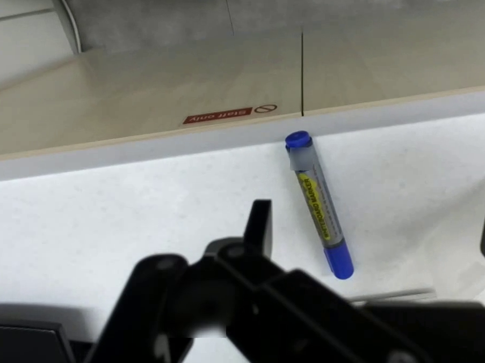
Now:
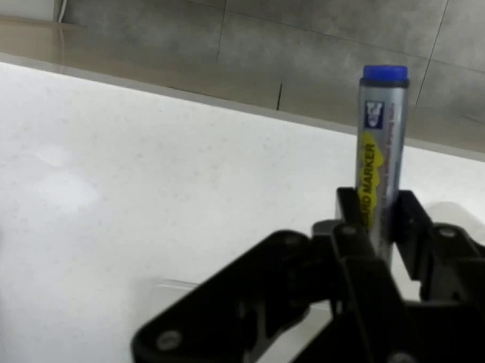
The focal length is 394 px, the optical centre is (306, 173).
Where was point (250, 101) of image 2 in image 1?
[272, 99]
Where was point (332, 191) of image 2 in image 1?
[384, 189]
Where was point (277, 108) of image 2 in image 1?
[301, 96]
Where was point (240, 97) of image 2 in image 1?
[261, 97]
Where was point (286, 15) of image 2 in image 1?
out of view
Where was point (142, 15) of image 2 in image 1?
[147, 14]
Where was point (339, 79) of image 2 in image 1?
[362, 1]
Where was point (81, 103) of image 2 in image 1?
[110, 189]
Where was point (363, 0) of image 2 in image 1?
out of view
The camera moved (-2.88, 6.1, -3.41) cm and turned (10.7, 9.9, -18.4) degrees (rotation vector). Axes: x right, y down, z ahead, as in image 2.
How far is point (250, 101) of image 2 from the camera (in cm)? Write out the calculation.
Same point in image 1: (272, 99)
Lens distortion: small
With the camera's turn undone = (272, 99) rotated by (-10.7, -9.9, 18.4) degrees = (218, 154)
Disparity in y = 154 - 101 = 53 px
Pixels from centre = 154 - 173 = -19 px
Depth = (focal length * move down - pixels from centre * move ahead) / disparity = (394 * 6.1 - (-19) * (-3.41)) / 53 = (2403.4 - 64.79) / 53 = 2338.61 / 53 = 44.1 cm
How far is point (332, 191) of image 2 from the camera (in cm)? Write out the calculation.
Same point in image 1: (384, 189)
Lens distortion: small
With the camera's turn undone = (384, 189) rotated by (-10.7, -9.9, 18.4) degrees = (296, 276)
Disparity in y = 276 - 191 = 85 px
Pixels from centre = 276 - 173 = 103 px
Depth = (focal length * move down - pixels from centre * move ahead) / disparity = (394 * 6.1 - 103 * (-3.41)) / 85 = (2403.4 - (-351.23)) / 85 = 2754.63 / 85 = 32.4 cm
